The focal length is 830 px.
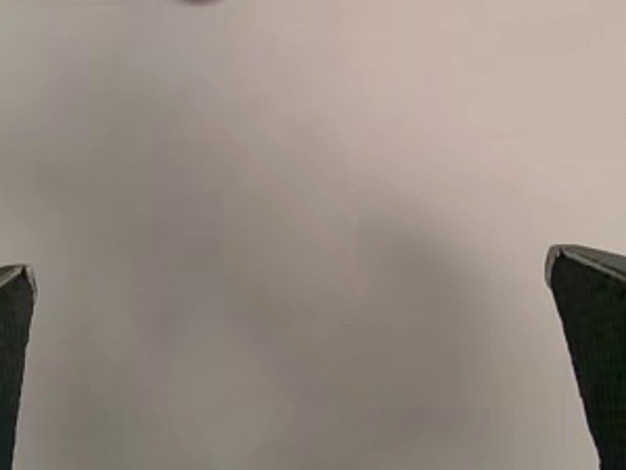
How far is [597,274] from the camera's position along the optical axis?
9.4 cm

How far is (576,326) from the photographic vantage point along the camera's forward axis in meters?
0.100

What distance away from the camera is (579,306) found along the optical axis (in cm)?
9.9

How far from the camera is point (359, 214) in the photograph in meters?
0.174

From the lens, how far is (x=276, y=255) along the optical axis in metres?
0.165

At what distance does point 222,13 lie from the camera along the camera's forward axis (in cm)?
19.8

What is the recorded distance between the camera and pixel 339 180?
0.178 m

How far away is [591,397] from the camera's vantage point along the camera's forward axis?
0.317ft

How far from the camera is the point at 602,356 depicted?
94 mm

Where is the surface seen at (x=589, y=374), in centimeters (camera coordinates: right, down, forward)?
(3.1, 1.6, 9.7)

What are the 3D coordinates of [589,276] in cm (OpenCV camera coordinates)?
(3.0, 0.5, 9.6)

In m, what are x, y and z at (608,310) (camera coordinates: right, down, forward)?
(0.031, 0.008, 0.092)
